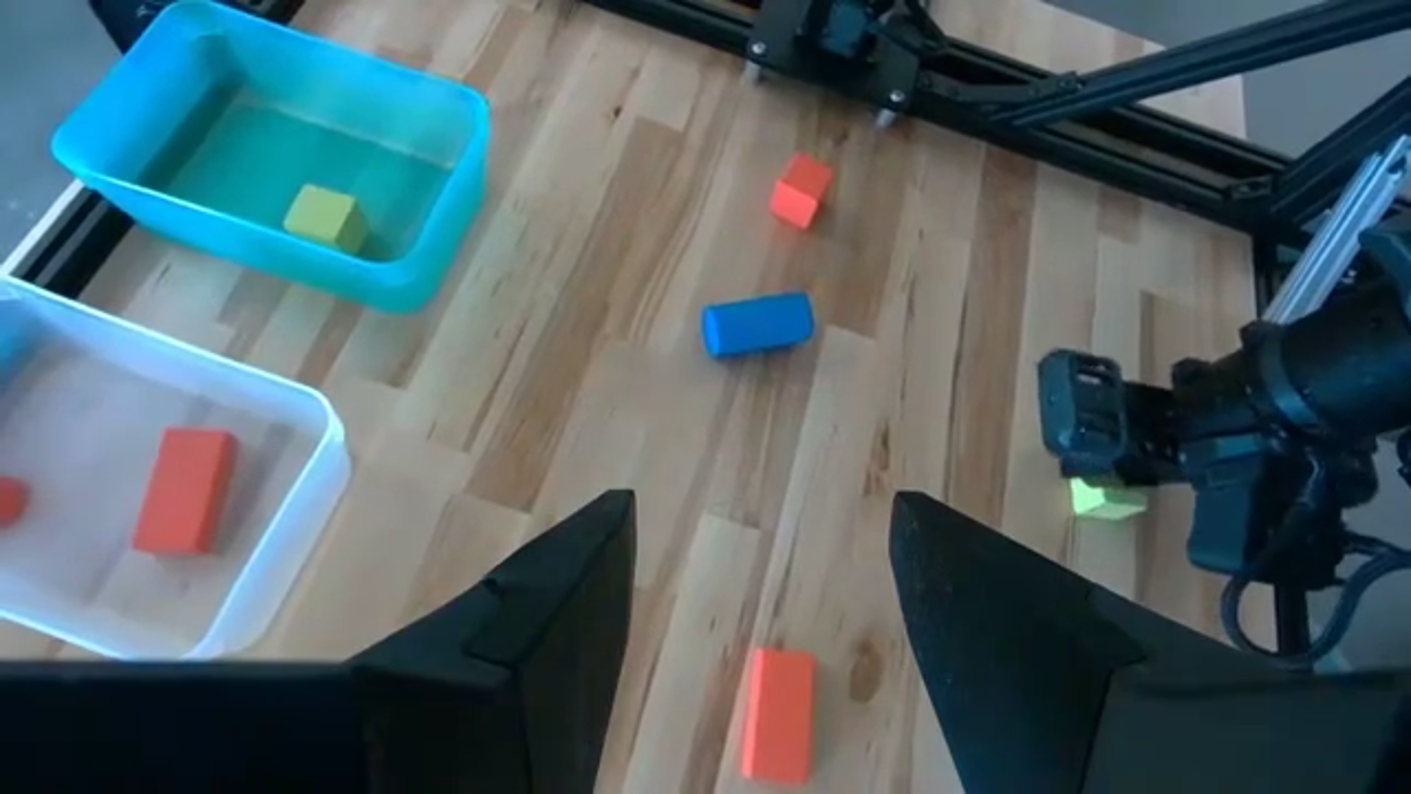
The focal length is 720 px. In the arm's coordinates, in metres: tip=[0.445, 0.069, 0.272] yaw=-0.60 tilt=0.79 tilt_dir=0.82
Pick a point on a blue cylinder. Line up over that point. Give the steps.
Blue cylinder: at (761, 323)
Where the gripper would land: (649, 670)
Error right in the image: about 0.057 m
Error up in the image: about 0.190 m
Image right, in the arm's axes = (cos(yaw), sin(yaw)) = (cos(-0.60), sin(-0.60)) = (0.825, -0.565)
Image up, in the arm's axes = (-sin(yaw), cos(yaw)) = (0.565, 0.825)
Move = error right * image right + error up * image up = 0.057 * (0.825, -0.565) + 0.190 * (0.565, 0.825) = (0.154, 0.125) m
Goal = tip + move = (0.445, 0.069) + (0.154, 0.125) = (0.599, 0.194) m
Length of the move = sqrt(0.154^2 + 0.125^2) = 0.198 m
Lined up before moving (within 0.02 m)? 0.198 >= 0.02, so no
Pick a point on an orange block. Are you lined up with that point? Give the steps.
Orange block: at (192, 470)
Where the gripper would land: (649, 670)
Error right in the image: about -0.228 m
Error up in the image: about 0.086 m
Image right, in the arm's axes = (cos(yaw), sin(yaw)) = (cos(-0.60), sin(-0.60)) = (0.825, -0.565)
Image up, in the arm's axes = (-sin(yaw), cos(yaw)) = (0.565, 0.825)
Move = error right * image right + error up * image up = -0.228 * (0.825, -0.565) + 0.086 * (0.565, 0.825) = (-0.140, 0.200) m
Goal = tip + move = (0.445, 0.069) + (-0.140, 0.200) = (0.305, 0.269) m
Length of the move = sqrt((-0.140)^2 + 0.200^2) = 0.244 m
Lined up (within 0.02 m)? 0.244 >= 0.02, so no
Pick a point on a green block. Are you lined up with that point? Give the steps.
Green block: at (1105, 499)
Where the gripper would land: (649, 670)
Error right in the image: about 0.262 m
Error up in the image: about 0.094 m
Image right, in the arm's axes = (cos(yaw), sin(yaw)) = (cos(-0.60), sin(-0.60)) = (0.825, -0.565)
Image up, in the arm's axes = (-sin(yaw), cos(yaw)) = (0.565, 0.825)
Move = error right * image right + error up * image up = 0.262 * (0.825, -0.565) + 0.094 * (0.565, 0.825) = (0.269, -0.070) m
Goal = tip + move = (0.445, 0.069) + (0.269, -0.070) = (0.714, -0.001) m
Length of the move = sqrt(0.269^2 + (-0.070)^2) = 0.278 m
Lined up (within 0.02 m)? 0.278 >= 0.02, so no
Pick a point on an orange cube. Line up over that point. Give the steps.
Orange cube: at (801, 188)
Where the gripper would land: (649, 670)
Error right in the image: about 0.084 m
Error up in the image: about 0.289 m
Image right, in the arm's axes = (cos(yaw), sin(yaw)) = (cos(-0.60), sin(-0.60)) = (0.825, -0.565)
Image up, in the arm's axes = (-sin(yaw), cos(yaw)) = (0.565, 0.825)
Move = error right * image right + error up * image up = 0.084 * (0.825, -0.565) + 0.289 * (0.565, 0.825) = (0.233, 0.191) m
Goal = tip + move = (0.445, 0.069) + (0.233, 0.191) = (0.678, 0.260) m
Length of the move = sqrt(0.233^2 + 0.191^2) = 0.301 m
Lined up before moving (within 0.02 m)? 0.301 >= 0.02, so no
